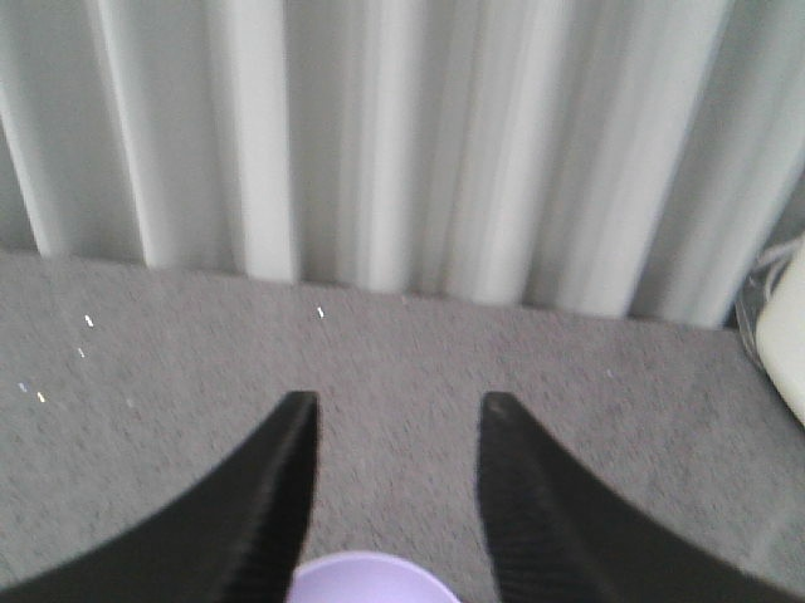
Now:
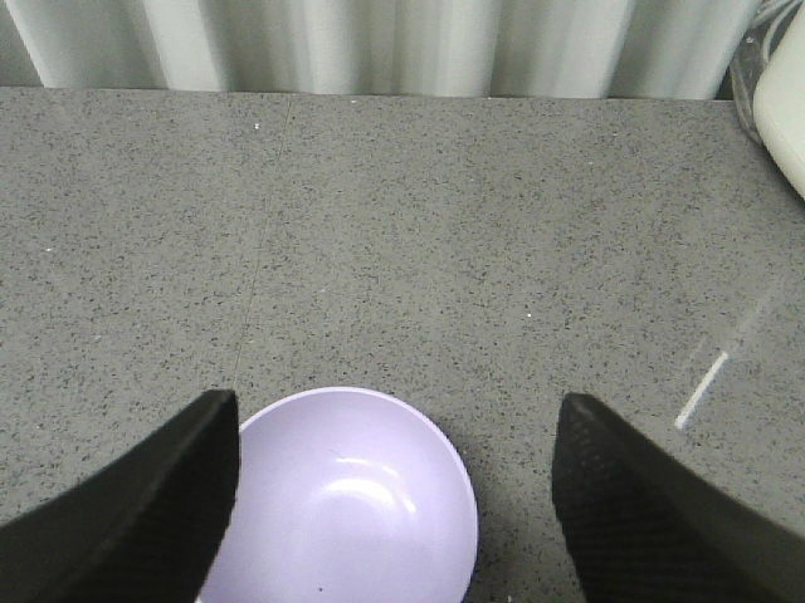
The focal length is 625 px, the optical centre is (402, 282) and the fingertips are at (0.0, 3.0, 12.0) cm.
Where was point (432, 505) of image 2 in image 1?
out of view
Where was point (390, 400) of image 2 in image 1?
[417, 571]
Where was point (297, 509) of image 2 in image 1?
out of view
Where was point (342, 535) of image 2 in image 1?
out of view
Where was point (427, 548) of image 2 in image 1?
out of view
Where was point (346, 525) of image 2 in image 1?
out of view
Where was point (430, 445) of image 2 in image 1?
out of view
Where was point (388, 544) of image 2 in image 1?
out of view
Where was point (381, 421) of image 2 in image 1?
[409, 593]
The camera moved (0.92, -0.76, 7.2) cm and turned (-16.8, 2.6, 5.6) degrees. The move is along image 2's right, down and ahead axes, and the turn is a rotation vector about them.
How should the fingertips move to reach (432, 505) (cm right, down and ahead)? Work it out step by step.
Match in image 1: out of view, so can't triangulate
Estimated depth ≈ 31.9 cm
Right of the camera = (x - centre x) · depth / focal length = (432 - 402) · 31.9 / 625 = 1.5 cm
Down from the camera = (y - centre y) · depth / focal length = (505 - 282) · 31.9 / 625 = 11.4 cm
Offset = (right, down, depth) - fingertips = (1.5, 11.4, 31.9) - (0.0, 3.0, 12.0) = (1.5, 8.4, 19.9) cm
Would closing now pinch that exact spot? no
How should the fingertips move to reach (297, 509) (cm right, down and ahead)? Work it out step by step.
Match in image 1: out of view, so can't triangulate
Estimated depth ≈ 33.7 cm
Right of the camera = (x - centre x) · depth / focal length = (297 - 402) · 33.7 / 625 = -5.7 cm
Down from the camera = (y - centre y) · depth / focal length = (509 - 282) · 33.7 / 625 = 12.2 cm
Offset = (right, down, depth) - fingertips = (-5.7, 12.2, 33.7) - (0.0, 3.0, 12.0) = (-5.7, 9.2, 21.7) cm
Would closing now pinch that exact spot? no
